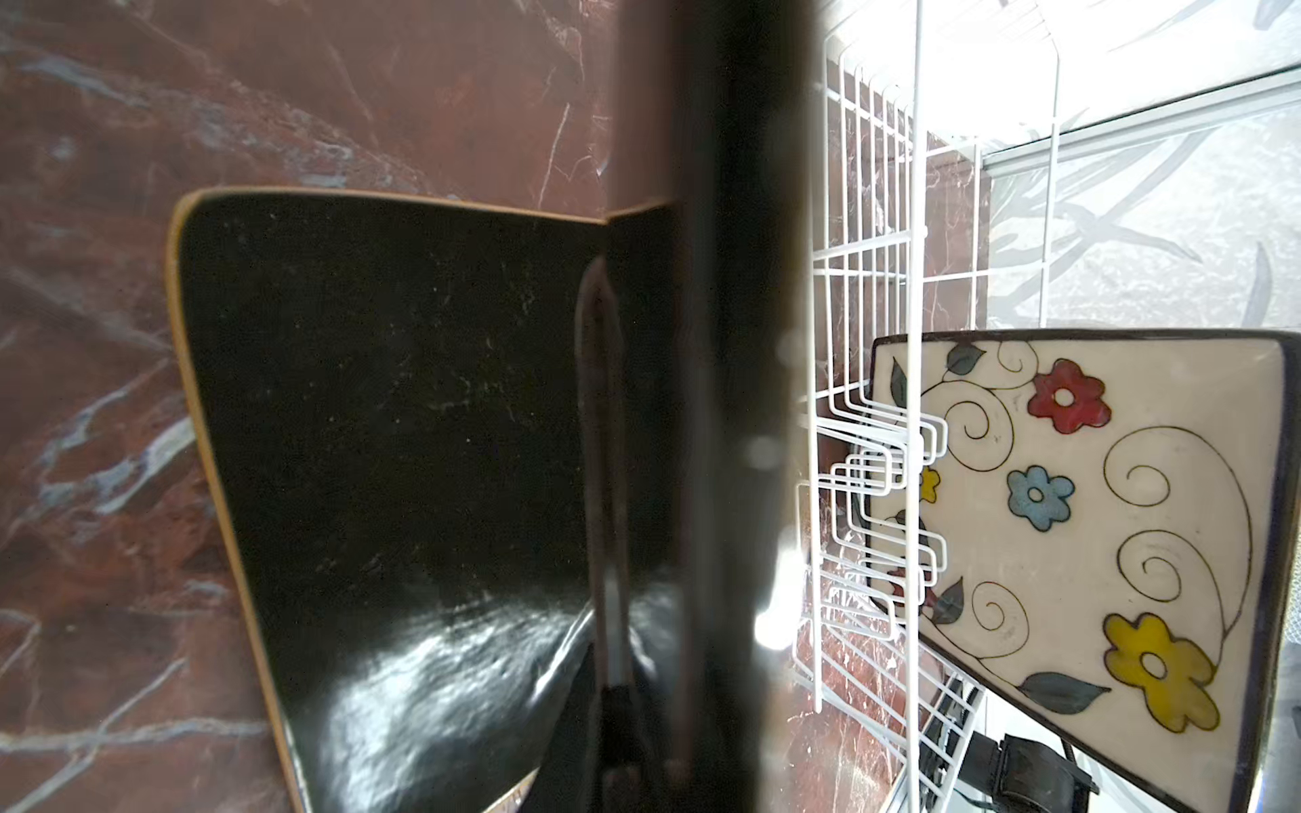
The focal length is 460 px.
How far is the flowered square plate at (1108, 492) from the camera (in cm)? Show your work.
Physical size ≈ 21.4 cm
Opposite edges: (1083, 748), (1087, 331)
Size in pixels = sqrt((1087 - 1083)^2 + (748 - 331)^2) = 417 px
Distance = focal length * physical size / size in pixels = 460 * 21.4 / 417 = 23.6 cm
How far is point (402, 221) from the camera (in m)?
0.15
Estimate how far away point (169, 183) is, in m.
0.12
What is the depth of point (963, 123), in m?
0.60
